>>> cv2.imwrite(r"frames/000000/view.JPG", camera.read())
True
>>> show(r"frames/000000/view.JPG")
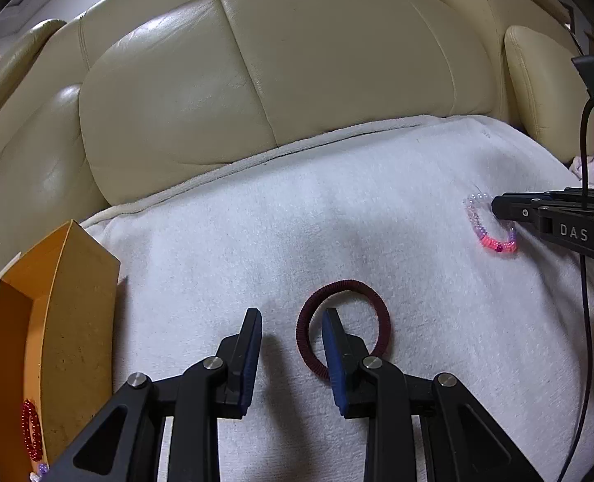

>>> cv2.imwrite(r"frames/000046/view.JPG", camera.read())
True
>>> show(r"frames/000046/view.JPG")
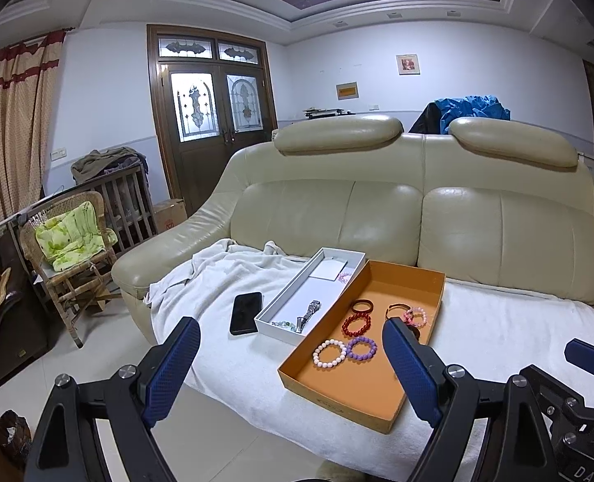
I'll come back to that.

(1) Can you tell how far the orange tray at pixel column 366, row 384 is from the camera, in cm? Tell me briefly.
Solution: 37.0 centimeters.
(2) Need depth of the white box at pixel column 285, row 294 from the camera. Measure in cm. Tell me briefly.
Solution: Close to 60.7 centimeters.
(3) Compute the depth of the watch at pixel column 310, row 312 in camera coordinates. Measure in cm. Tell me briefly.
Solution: 55.5 centimeters from the camera.
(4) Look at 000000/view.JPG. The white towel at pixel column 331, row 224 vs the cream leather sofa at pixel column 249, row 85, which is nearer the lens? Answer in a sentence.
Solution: It looks like the white towel is nearer.
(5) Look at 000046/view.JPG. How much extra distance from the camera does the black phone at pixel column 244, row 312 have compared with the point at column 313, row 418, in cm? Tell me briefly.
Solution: 24.4 centimeters.
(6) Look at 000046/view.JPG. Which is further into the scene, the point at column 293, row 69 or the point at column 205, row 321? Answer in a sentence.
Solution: The point at column 293, row 69 is more distant.
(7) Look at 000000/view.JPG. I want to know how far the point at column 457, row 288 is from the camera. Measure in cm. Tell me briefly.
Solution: Approximately 12.9 centimeters.
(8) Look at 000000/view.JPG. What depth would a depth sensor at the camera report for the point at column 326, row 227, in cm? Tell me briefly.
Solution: About 17.6 centimeters.
